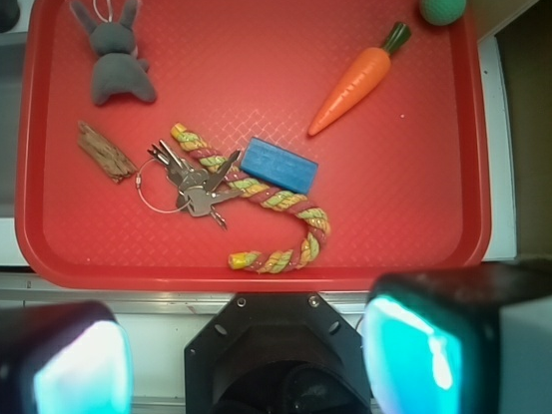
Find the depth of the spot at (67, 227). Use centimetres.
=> 27.2
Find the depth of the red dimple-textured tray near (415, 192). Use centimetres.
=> 30.4
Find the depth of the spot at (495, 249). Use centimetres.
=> 31.0
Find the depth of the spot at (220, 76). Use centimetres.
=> 29.6
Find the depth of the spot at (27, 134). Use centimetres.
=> 26.1
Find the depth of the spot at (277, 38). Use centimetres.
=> 30.4
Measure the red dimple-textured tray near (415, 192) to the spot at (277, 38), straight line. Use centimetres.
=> 19.0
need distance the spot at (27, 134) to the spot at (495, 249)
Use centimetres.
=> 43.6
